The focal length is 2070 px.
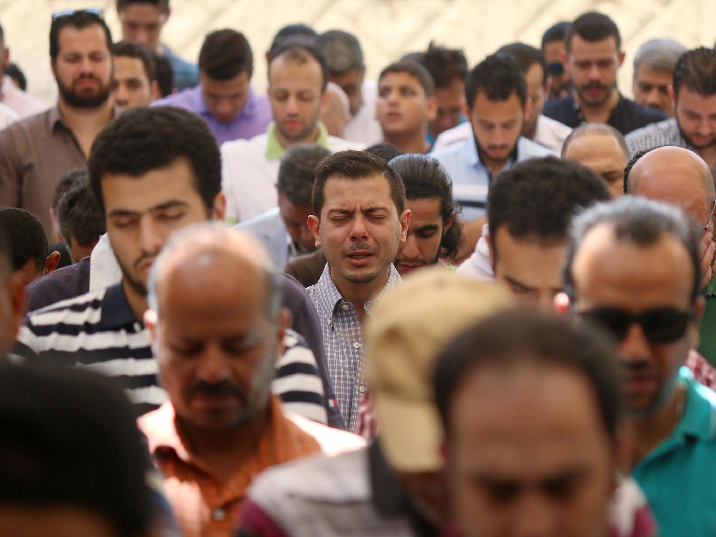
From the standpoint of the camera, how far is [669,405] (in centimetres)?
390

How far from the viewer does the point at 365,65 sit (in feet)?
55.6

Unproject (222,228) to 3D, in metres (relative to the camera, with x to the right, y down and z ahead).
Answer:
(-0.27, -0.08, 4.06)

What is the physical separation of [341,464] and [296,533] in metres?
0.21

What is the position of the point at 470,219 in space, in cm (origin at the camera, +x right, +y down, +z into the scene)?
(57, -25, 1043)

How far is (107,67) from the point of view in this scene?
34.9 feet

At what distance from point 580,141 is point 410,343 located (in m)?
6.79

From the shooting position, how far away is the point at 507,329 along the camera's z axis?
8.95ft

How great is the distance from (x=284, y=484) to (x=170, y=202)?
2.31 meters

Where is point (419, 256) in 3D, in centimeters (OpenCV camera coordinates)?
(24, -5, 803)

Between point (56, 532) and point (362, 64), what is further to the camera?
point (362, 64)

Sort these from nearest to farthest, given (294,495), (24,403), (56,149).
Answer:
(24,403) → (294,495) → (56,149)

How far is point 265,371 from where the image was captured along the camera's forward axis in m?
3.79

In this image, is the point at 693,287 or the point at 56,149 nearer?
the point at 693,287

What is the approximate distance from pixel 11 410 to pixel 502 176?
3102 millimetres

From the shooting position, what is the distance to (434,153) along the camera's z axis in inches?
443

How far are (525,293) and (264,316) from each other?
110 centimetres

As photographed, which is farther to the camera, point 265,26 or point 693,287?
point 265,26

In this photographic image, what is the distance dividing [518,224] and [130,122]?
1.17m

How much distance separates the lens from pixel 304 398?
187 inches

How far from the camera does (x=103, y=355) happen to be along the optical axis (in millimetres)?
4828

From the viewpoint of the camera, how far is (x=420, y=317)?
307cm

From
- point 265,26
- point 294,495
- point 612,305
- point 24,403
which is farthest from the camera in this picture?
point 265,26
